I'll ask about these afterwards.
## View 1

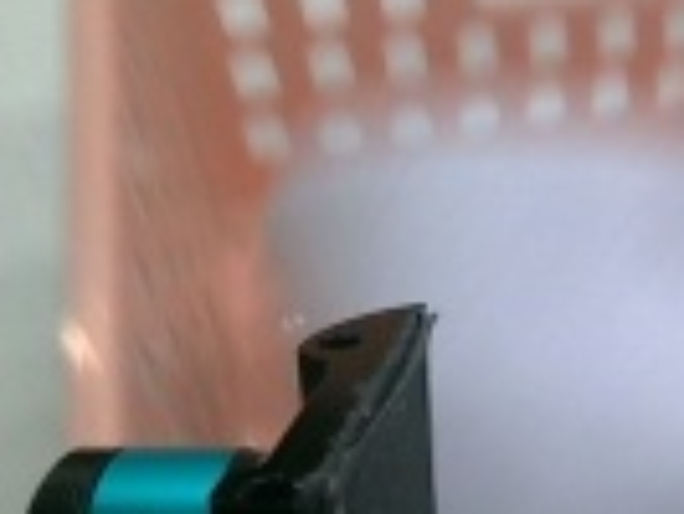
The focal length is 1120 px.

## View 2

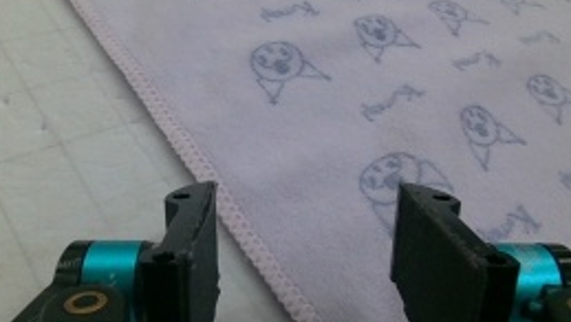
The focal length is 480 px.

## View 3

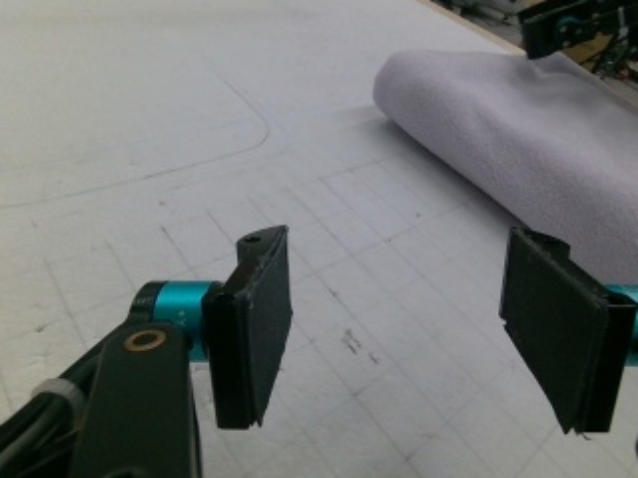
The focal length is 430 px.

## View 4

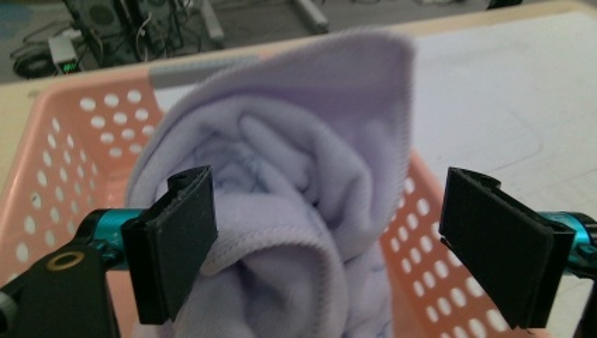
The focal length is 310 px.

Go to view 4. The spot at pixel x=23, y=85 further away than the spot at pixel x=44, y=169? yes
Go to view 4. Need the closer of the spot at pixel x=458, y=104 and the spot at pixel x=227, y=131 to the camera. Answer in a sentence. Depth-wise, of the spot at pixel x=458, y=104 and the spot at pixel x=227, y=131, the nearer is the spot at pixel x=227, y=131.
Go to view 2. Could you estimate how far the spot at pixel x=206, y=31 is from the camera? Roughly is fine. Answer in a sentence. Looking through the camera, the spot at pixel x=206, y=31 is about 182 mm away.
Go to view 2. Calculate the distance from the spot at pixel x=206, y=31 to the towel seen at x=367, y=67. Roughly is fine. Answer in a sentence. The 3D distance between the spot at pixel x=206, y=31 and the towel seen at x=367, y=67 comes to 64 mm.
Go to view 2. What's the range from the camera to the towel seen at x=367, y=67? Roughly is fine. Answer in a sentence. The image puts the towel seen at x=367, y=67 at a depth of 194 mm.
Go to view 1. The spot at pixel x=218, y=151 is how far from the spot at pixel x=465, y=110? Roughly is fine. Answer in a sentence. In the real scene, the spot at pixel x=465, y=110 and the spot at pixel x=218, y=151 are separated by 54 mm, point to point.
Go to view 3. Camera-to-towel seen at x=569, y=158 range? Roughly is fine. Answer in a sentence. The towel seen at x=569, y=158 lies at roughly 189 mm from the camera.
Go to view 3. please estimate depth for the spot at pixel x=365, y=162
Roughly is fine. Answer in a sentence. The spot at pixel x=365, y=162 sits 234 mm from the camera.
